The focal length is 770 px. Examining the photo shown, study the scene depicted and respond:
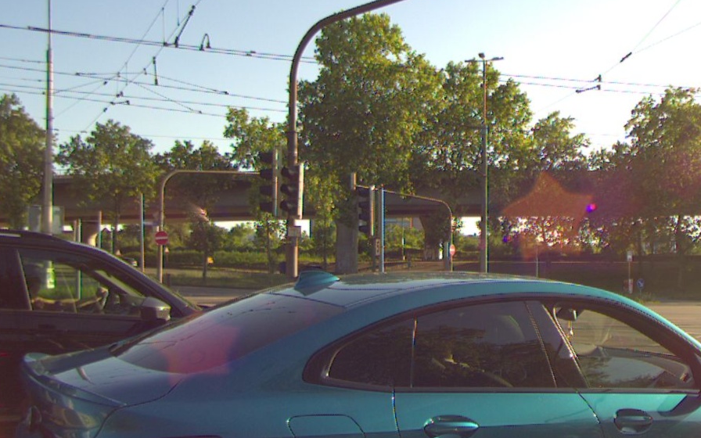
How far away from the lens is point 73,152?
250ft

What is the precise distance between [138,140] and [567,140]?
140 feet

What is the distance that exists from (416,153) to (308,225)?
59.5 feet

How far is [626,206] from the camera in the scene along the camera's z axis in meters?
69.7

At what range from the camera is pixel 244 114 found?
54.8 meters

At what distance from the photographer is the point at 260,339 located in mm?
2557

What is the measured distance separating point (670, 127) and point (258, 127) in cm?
3685

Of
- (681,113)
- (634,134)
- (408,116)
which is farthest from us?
(634,134)

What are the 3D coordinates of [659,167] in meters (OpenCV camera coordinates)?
(27.40, -4.36, 66.61)

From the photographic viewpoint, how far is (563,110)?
76.2 meters

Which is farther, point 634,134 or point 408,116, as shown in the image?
point 634,134

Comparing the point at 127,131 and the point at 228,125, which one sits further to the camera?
the point at 127,131

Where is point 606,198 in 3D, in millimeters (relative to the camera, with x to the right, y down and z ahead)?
(24418, -1910, 71588)

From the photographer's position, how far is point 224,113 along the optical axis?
54.2m

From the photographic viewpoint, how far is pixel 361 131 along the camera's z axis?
48.0 meters

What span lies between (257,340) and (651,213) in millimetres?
69308

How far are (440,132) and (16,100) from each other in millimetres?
39182

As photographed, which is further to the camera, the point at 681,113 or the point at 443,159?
the point at 681,113

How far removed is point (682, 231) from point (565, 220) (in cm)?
1131

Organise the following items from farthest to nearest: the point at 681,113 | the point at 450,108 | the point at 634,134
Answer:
the point at 634,134
the point at 681,113
the point at 450,108

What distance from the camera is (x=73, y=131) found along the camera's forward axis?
77.2 metres

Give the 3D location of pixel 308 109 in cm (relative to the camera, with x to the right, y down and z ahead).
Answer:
(-255, -676, 5033)

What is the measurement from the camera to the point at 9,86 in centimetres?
7242
